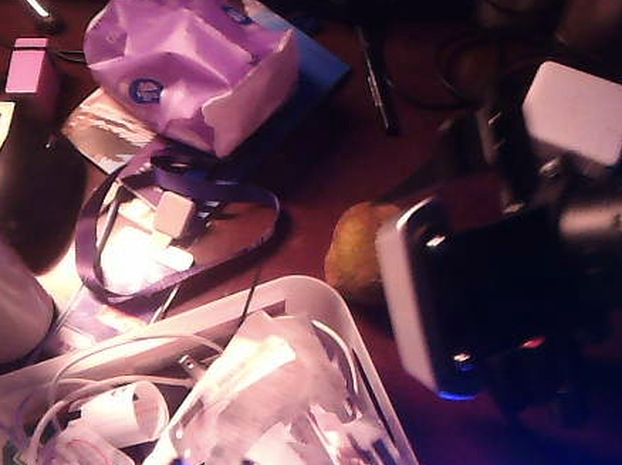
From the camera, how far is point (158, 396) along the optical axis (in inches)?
13.95

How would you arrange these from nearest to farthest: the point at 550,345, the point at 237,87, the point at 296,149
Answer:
the point at 550,345
the point at 237,87
the point at 296,149

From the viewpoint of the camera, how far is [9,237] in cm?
43.8

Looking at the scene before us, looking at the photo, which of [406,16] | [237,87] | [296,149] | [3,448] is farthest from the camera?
[406,16]

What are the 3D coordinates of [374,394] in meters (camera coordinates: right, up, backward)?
(0.034, -0.089, -0.361)

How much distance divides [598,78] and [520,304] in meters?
0.33

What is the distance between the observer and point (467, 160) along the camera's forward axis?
0.995ft

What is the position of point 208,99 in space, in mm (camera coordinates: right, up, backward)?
(-70, 90, -431)

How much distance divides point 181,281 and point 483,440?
22.4 centimetres

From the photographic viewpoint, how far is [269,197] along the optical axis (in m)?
0.48

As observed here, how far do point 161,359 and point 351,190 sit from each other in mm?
198

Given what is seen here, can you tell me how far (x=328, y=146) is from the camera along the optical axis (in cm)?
51.4

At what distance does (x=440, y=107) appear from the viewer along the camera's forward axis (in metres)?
0.54

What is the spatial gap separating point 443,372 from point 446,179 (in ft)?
0.36

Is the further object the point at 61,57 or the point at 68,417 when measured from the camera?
the point at 61,57

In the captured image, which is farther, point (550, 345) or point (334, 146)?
point (334, 146)

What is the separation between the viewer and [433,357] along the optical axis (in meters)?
0.24

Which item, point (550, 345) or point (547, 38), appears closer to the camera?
point (550, 345)

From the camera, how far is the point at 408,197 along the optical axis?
1.165 ft

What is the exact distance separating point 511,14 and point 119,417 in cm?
44.4

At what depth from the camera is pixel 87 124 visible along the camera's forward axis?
1.642ft

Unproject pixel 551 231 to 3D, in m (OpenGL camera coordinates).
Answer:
(0.102, 0.000, -0.282)

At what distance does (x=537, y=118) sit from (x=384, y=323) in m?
0.20
